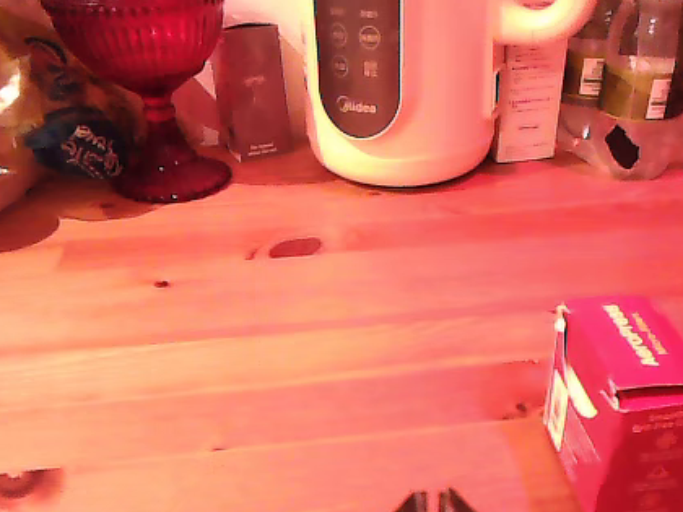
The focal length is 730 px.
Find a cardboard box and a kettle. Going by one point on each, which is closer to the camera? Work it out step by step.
Cardboard box: pixel (247, 59), depth: about 64.1 cm
Kettle: pixel (407, 31), depth: about 54.0 cm
Compare the depths: 54.0 < 64.1
Closer: kettle
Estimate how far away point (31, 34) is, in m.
0.565
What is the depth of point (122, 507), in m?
0.331
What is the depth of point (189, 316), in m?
0.460
